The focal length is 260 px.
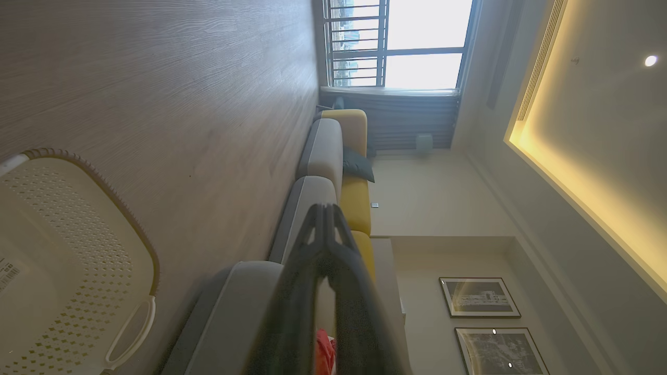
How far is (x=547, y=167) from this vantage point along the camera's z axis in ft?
9.17

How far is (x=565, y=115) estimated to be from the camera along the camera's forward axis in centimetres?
266.2

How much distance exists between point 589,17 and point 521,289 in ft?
9.18

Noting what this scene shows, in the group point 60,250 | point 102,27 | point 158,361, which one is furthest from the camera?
point 158,361

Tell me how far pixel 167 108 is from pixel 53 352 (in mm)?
565

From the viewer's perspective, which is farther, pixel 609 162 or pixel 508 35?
pixel 508 35

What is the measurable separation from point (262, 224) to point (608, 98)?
3206 millimetres

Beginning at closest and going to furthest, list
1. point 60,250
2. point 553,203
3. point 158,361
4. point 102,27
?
point 60,250 → point 102,27 → point 158,361 → point 553,203

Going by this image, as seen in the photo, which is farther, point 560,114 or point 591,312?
point 560,114

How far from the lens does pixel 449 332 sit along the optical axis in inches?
84.26

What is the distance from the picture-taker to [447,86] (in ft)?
12.53

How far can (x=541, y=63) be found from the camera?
111.14 inches

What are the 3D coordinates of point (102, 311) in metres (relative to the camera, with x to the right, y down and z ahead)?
(-0.378, 0.218, 0.405)

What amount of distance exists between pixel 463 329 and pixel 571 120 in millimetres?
2414

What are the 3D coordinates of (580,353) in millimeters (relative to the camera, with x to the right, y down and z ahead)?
(1920, 1340, 1834)

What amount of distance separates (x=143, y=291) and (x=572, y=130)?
11.891 ft

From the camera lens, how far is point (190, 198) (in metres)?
0.78

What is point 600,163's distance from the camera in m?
2.21

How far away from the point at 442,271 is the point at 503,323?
65.9 centimetres

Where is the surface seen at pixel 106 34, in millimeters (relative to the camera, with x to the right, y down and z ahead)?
(-464, -303, 504)

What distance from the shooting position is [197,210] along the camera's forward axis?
0.82 meters

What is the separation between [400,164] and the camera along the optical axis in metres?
3.79

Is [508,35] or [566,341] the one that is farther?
[508,35]
